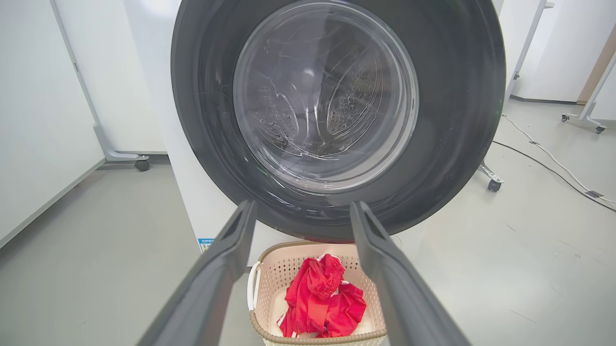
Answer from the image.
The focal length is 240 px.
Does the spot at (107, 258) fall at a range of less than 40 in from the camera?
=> Yes.
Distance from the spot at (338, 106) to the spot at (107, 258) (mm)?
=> Best guess: 754 mm.
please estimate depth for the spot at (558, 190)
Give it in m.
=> Approximately 1.041 m.
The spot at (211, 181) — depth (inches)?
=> About 18.6 in.
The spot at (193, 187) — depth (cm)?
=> Depth: 48.0 cm.
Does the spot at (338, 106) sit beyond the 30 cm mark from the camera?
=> Yes.
